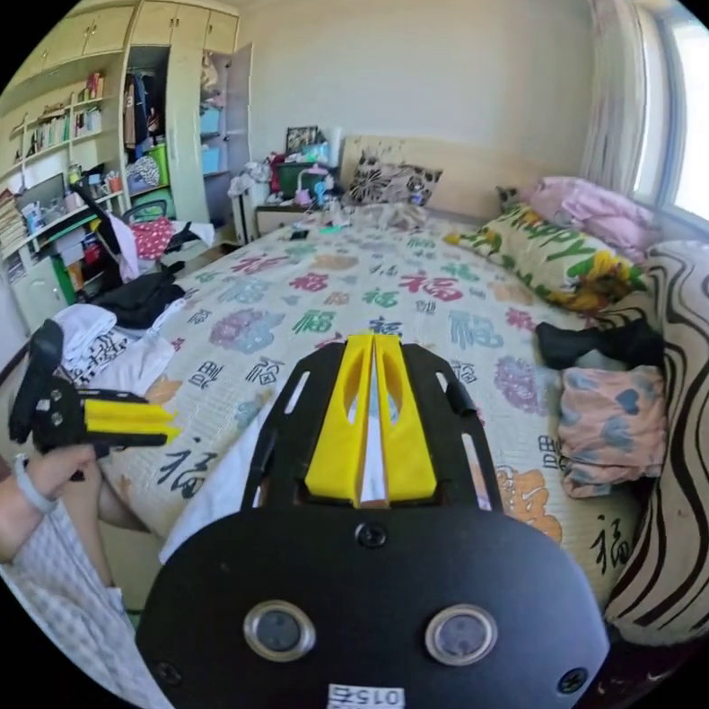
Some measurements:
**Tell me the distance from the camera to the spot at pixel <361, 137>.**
Along the camera's viewing axis, the spot at pixel <361, 137> is 149.2 cm out.

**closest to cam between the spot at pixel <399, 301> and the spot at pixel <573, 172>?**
The spot at pixel <399, 301> and the spot at pixel <573, 172> differ in depth, and the closer of them is the spot at pixel <399, 301>.

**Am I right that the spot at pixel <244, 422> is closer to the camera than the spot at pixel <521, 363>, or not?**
Yes.

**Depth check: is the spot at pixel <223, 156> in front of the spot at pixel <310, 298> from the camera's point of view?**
No.

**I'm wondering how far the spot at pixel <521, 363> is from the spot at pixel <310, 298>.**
Going straight from the spot at pixel <310, 298> to the spot at pixel <521, 363> covers 53.5 cm.

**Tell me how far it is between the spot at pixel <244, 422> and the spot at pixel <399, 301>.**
Straight-line distance, the spot at pixel <244, 422> to the spot at pixel <399, 301>: 45.8 cm.

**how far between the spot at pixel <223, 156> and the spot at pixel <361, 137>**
The direct distance between the spot at pixel <223, 156> and the spot at pixel <361, 137> works out to 143.8 cm.

